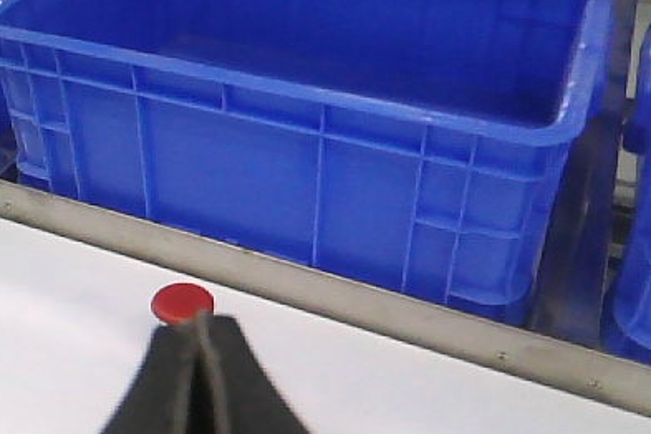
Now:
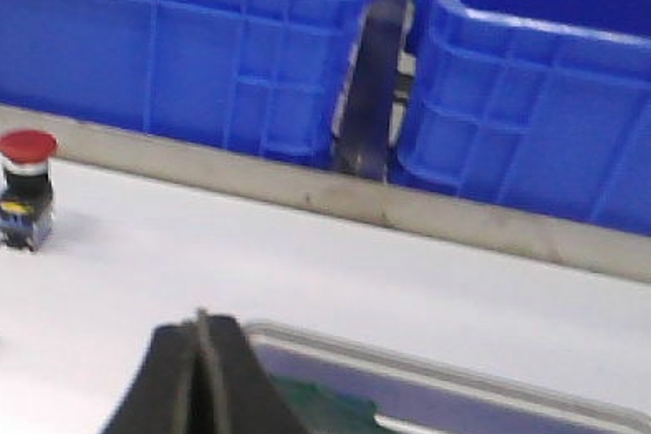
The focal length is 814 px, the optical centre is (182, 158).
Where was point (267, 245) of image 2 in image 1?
[450, 412]
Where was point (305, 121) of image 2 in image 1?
[498, 269]
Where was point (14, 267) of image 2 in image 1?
hidden
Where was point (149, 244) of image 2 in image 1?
[314, 403]
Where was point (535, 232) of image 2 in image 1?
out of view
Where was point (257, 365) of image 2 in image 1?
on the gripper
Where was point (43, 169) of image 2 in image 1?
hidden
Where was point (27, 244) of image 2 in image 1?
hidden
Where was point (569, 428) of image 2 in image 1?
out of view
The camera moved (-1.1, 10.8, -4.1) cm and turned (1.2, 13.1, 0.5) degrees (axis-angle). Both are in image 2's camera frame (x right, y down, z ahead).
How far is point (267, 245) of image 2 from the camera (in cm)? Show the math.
In image 1: (450, 412)
Lens distortion: small
Without the rotation = (450, 412) rotated by (-1.2, -13.1, -0.5) degrees = (258, 417)
Disparity in y = 417 − 245 = 172 px
Pixels from centre = 417 − 158 = 259 px
Depth = (focal length × move down − pixels from centre × move ahead) / disparity = (814 × 10.8 − 259 × (-4.1)) / 172 = (8791.2 − (-1061.9)) / 172 = 9853.1 / 172 = 57.3 cm
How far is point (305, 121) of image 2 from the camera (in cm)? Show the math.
In image 1: (498, 269)
Lens distortion: small
Without the rotation = (498, 269) rotated by (-1.2, -13.1, -0.5) degrees = (300, 278)
Disparity in y = 278 − 121 = 157 px
Pixels from centre = 278 − 158 = 120 px
Depth = (focal length × move down − pixels from centre × move ahead) / disparity = (814 × 10.8 − 120 × (-4.1)) / 157 = (8791.2 − (-492)) / 157 = 9283.2 / 157 = 59.1 cm
